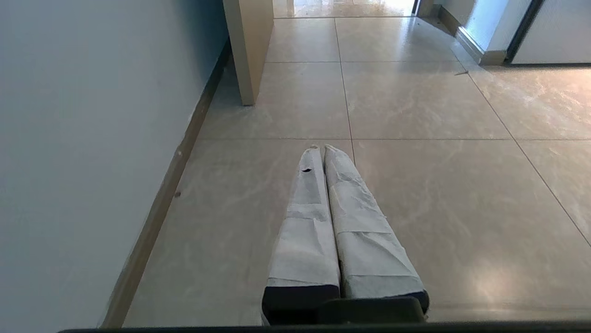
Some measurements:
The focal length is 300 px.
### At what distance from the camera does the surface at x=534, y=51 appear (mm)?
1405

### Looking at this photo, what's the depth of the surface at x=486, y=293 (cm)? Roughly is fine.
73

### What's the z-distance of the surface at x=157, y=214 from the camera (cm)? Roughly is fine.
85

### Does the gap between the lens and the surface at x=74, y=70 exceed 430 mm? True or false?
True.

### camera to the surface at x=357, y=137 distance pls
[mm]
1139

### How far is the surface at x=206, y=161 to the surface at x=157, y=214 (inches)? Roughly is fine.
11

